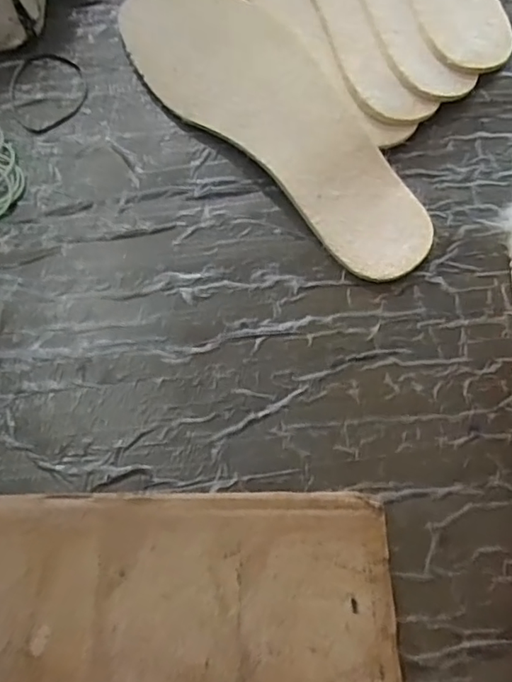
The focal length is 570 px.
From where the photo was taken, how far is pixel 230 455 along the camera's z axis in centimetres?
32.7

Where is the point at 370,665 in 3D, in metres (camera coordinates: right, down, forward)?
(0.057, 0.162, 0.288)

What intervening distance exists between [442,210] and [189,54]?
0.662 feet

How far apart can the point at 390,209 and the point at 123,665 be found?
297 mm

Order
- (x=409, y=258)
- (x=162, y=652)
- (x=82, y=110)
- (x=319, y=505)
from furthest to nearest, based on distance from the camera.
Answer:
1. (x=82, y=110)
2. (x=409, y=258)
3. (x=319, y=505)
4. (x=162, y=652)

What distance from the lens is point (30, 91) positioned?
39.1 cm

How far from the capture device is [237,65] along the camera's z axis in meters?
0.379

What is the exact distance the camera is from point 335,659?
0.942 feet

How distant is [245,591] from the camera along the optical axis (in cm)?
29.4

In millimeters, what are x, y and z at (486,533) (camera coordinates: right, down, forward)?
(126, 105, 315)

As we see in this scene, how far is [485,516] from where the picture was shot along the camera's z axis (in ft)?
1.042

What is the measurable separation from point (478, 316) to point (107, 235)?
0.238 m

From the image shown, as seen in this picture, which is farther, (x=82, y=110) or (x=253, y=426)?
(x=82, y=110)

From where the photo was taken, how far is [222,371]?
1.123 feet

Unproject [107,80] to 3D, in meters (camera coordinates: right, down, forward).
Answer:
(-0.105, -0.184, 0.393)

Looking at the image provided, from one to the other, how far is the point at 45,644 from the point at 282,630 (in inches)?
4.60

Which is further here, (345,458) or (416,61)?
(416,61)

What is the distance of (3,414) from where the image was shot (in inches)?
13.13

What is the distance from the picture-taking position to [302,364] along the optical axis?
342 millimetres

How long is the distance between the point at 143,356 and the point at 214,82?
0.192 m

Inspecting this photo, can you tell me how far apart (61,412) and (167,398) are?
63 millimetres

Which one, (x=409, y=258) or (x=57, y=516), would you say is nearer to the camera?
(x=57, y=516)

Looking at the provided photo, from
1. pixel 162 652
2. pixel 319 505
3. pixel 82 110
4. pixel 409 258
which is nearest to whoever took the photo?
pixel 162 652
